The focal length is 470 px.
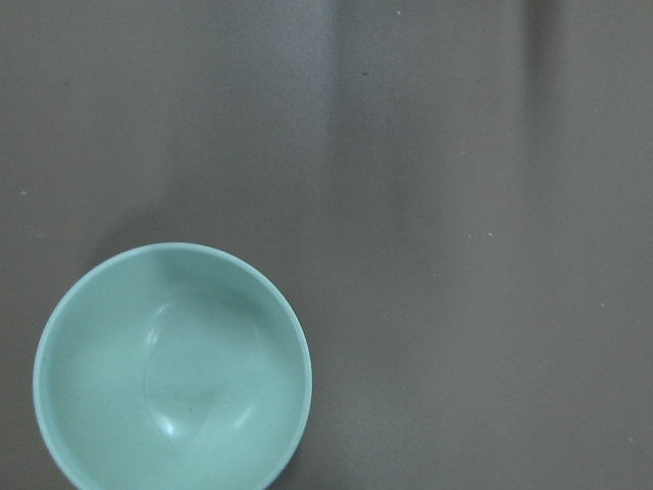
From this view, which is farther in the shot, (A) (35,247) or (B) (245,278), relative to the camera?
(A) (35,247)

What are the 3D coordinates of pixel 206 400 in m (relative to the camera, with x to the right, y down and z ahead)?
(-0.071, 0.093, 0.278)

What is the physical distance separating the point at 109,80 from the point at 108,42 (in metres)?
0.023

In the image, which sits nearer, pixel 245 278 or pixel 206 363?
pixel 245 278

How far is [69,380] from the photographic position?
0.244 meters

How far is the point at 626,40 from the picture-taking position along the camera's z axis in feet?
0.977

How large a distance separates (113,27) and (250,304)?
0.190m

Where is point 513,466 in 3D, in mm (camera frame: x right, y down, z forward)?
(113, 136, 287)

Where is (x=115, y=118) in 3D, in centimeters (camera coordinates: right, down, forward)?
(-12.9, -7.6, 28.7)

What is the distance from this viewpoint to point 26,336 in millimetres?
281

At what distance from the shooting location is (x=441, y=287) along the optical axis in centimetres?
28.9

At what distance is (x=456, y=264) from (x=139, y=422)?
0.208 metres

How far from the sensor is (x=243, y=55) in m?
0.290

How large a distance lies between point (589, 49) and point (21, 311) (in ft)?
1.261

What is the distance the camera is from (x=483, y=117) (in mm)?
293

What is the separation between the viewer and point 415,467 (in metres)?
0.285

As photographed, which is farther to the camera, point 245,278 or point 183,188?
point 183,188

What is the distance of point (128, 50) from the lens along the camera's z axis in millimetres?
288

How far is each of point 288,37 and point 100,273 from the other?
0.177 metres

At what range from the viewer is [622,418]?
0.290m

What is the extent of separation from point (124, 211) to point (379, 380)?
0.605ft
